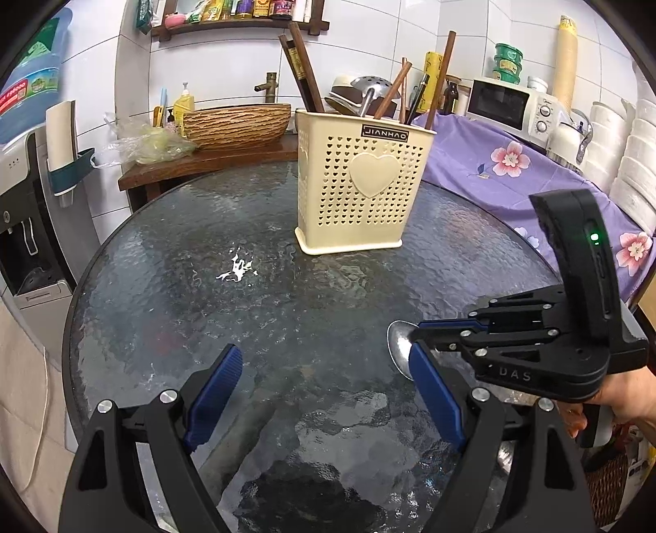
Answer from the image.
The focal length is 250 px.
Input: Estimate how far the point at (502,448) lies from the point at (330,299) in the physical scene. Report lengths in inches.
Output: approx 8.3 in
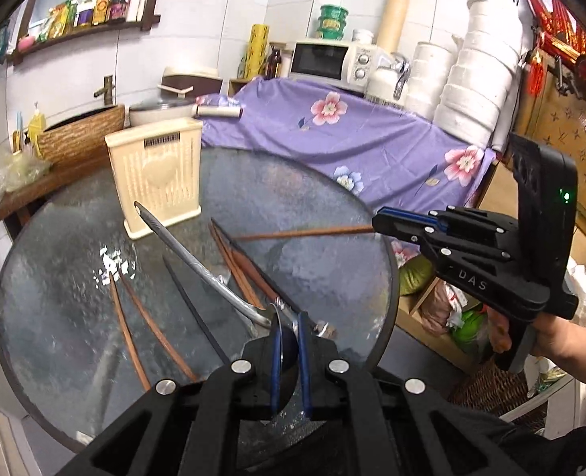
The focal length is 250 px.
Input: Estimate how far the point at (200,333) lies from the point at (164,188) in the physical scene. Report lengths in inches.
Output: approx 8.8 in
